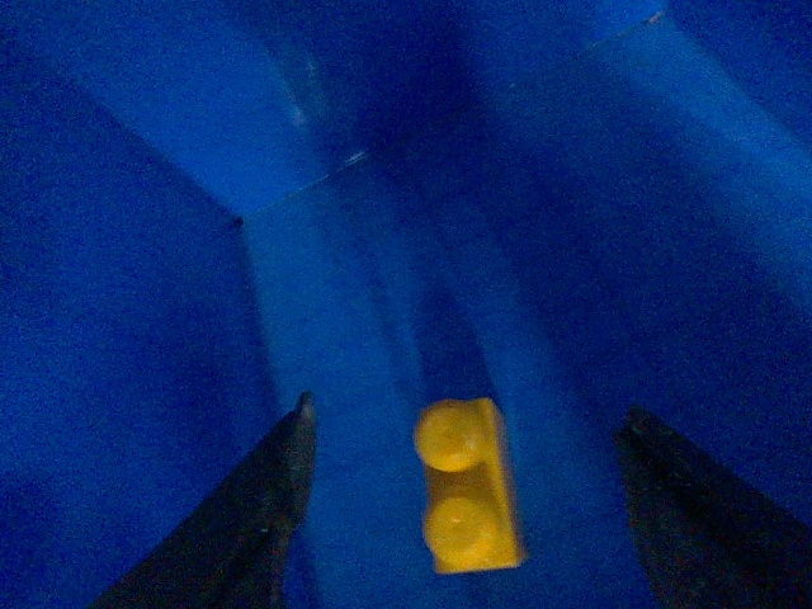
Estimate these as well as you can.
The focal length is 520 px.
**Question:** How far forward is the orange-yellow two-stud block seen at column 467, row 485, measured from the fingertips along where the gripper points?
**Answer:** Around 6.1 cm

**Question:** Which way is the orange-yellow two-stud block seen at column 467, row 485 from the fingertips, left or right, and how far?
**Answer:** Right 0.9 cm

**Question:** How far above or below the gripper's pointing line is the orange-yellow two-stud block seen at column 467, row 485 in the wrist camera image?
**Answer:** Down 8.5 cm

